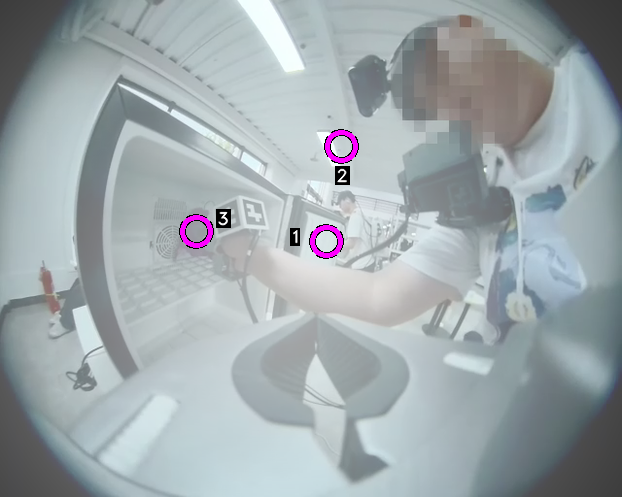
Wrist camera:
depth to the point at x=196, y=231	261 mm
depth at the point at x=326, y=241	573 mm
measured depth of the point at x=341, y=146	2453 mm
